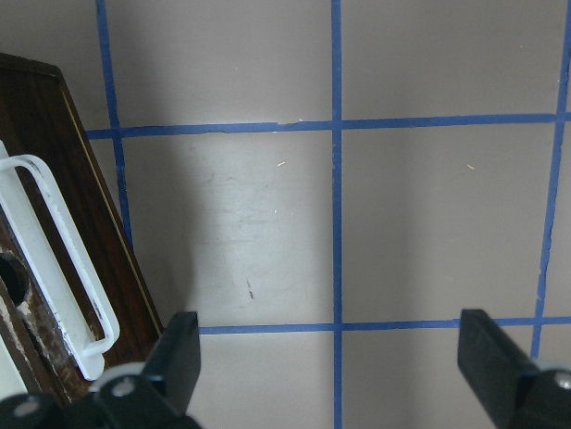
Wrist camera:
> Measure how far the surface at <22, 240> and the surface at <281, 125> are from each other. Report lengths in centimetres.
It's about 26.0 cm.
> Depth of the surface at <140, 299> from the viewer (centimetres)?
Looks like 47.9 cm.
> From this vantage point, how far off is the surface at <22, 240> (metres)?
0.316 m from the camera.
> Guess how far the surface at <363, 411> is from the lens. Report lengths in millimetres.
I'd estimate 534 mm.
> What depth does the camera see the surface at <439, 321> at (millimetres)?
Roughly 505 mm.
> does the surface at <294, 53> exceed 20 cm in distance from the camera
yes
